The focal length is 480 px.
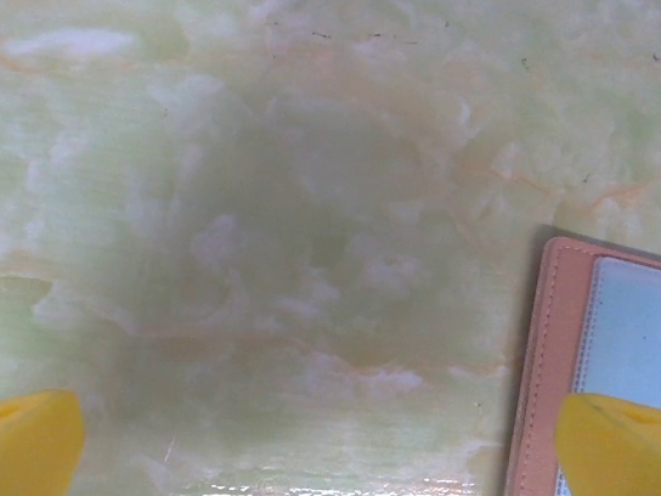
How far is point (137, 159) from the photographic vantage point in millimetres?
122

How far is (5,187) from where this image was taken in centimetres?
11.3

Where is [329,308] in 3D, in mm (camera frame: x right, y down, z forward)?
(0, 17, 134)

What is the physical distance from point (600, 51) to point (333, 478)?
6.34 inches

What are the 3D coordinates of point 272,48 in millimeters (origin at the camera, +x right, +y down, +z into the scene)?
(-16, -56, 132)

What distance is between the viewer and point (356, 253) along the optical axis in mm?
137

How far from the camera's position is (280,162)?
0.132m

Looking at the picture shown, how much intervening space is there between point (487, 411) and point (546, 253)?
52 millimetres

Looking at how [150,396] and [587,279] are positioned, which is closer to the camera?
[150,396]

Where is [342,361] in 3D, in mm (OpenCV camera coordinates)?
(3, 32, 135)

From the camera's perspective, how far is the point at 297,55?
0.134 metres

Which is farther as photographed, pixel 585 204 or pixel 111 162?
pixel 585 204

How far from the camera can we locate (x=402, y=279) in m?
0.140

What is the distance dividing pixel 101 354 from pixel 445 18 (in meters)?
0.138

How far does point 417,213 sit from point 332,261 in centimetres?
3.0

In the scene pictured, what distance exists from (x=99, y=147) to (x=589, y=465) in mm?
127

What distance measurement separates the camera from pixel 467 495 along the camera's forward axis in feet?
0.471

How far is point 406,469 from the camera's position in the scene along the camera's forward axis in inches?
5.46

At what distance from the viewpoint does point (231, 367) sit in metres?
0.126

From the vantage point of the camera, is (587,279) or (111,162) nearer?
(111,162)

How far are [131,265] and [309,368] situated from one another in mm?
55
